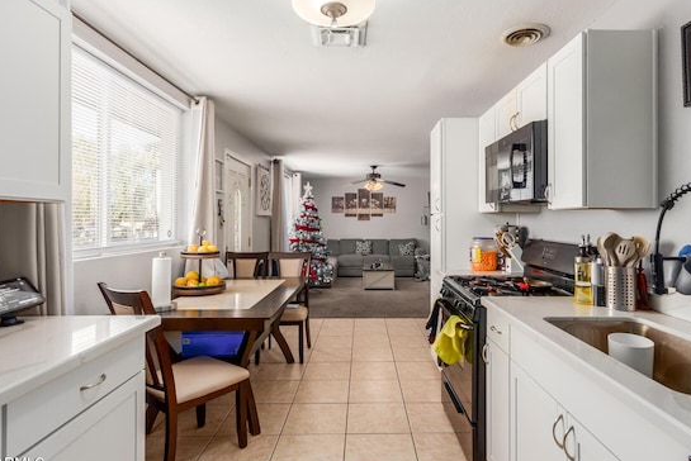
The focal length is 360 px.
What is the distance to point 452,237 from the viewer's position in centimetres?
295

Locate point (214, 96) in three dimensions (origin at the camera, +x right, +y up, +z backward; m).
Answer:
(-1.18, 1.22, -3.31)

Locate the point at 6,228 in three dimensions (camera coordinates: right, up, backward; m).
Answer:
(-1.36, 0.01, -1.52)

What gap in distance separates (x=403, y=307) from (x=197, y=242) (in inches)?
126

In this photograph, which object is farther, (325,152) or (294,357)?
(325,152)

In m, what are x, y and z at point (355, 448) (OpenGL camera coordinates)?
(0.06, -1.21, -2.06)

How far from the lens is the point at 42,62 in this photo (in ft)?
4.28

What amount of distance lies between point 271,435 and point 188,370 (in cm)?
65

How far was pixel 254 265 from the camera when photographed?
3.50m

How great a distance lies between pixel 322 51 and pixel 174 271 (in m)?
2.09

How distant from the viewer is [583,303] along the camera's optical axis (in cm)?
165

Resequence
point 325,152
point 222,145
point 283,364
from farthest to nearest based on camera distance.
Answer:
point 325,152 → point 222,145 → point 283,364

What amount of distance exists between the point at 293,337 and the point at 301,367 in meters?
0.84

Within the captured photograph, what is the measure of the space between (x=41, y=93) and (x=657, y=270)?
2274mm

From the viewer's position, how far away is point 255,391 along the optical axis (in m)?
2.77

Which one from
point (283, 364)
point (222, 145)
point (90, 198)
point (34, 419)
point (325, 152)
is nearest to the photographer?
point (34, 419)

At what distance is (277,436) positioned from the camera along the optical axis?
2.20 metres

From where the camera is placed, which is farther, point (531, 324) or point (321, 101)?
point (321, 101)

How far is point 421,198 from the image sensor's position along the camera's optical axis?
30.5ft

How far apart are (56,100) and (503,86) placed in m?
2.98

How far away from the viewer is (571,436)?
41.7 inches

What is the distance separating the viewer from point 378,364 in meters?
3.23

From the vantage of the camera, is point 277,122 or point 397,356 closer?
point 397,356
